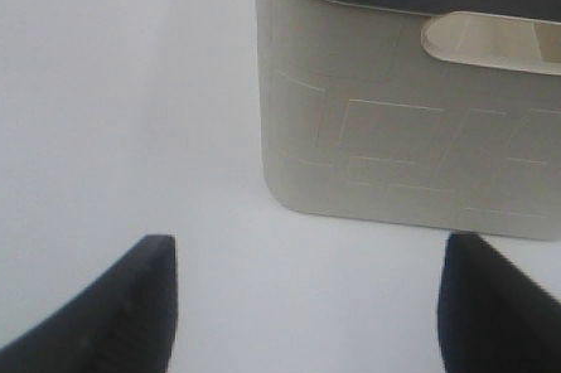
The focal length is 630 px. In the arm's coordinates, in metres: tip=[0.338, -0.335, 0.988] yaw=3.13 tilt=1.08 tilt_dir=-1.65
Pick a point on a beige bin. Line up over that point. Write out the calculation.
Beige bin: at (473, 125)
Where the gripper would land: below the image
Error right in the image ≈ 0.100 m
Error up in the image ≈ 0.144 m
Image right, in the arm's axes = (cos(yaw), sin(yaw)) = (cos(3.13), sin(3.13)) = (-1.000, 0.012)
Image up, in the arm's axes = (-sin(yaw), cos(yaw)) = (-0.012, -1.000)
Move = error right × image right + error up × image up = 0.100 × (-1.000, 0.012) + 0.144 × (-0.012, -1.000) = (-0.102, -0.143) m
New position = tip + move = (0.338, -0.335) + (-0.102, -0.143) = (0.236, -0.478) m
Distance to move = √((-0.102)² + (-0.143)²) = 0.176 m
Lined up before the move (within 0.02 m)? 0.176 ≥ 0.02, so no
